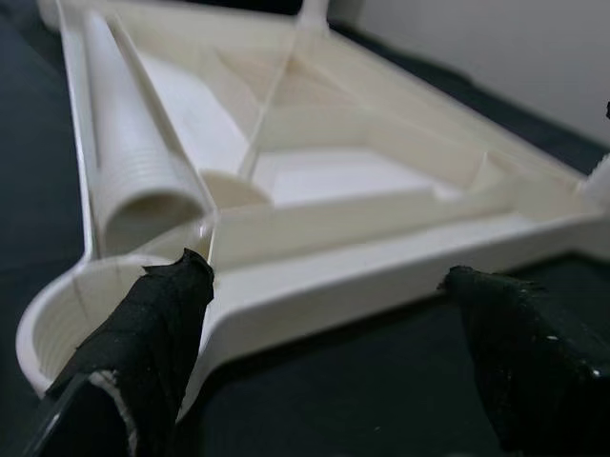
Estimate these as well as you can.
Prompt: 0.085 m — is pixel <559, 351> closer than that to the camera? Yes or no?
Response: yes

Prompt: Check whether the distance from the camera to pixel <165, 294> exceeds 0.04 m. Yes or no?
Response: yes

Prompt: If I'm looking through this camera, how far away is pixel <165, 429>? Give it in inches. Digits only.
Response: 2.8

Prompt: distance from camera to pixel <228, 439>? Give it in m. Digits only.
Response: 0.140

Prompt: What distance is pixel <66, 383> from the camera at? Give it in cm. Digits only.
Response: 5.5

